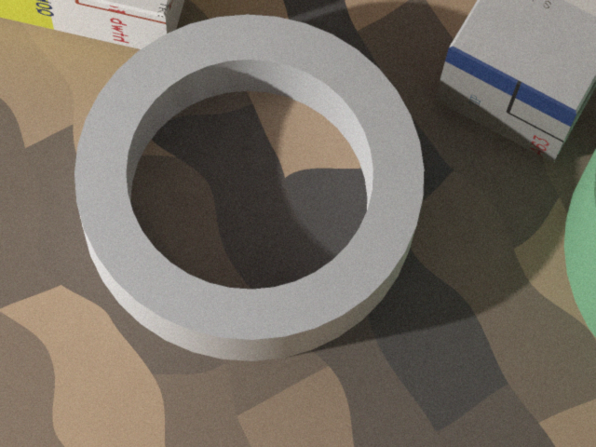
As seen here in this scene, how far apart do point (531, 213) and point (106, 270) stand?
138 mm

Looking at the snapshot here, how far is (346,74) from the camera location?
0.53m

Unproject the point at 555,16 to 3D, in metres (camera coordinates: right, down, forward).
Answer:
(0.080, -0.064, 0.524)

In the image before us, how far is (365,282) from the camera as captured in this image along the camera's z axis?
0.51 metres

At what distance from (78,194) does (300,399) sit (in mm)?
93

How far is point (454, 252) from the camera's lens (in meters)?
0.54

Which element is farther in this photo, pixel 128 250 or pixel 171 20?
pixel 171 20

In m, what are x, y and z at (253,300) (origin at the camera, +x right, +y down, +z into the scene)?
(-0.013, 0.023, 0.507)

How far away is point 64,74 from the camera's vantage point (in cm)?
55.6

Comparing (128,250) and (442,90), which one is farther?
(442,90)

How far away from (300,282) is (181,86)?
3.01 inches

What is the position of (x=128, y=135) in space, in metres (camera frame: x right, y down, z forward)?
(-0.052, -0.027, 0.523)

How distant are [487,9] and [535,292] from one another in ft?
0.30

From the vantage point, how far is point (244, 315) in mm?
505

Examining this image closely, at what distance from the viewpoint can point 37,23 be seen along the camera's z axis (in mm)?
559

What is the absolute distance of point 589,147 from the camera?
554mm

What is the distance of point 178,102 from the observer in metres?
0.55

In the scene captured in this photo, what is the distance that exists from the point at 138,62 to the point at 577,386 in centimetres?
17.0

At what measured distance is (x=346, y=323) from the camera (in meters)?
0.52

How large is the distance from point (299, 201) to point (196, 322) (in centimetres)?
6.2
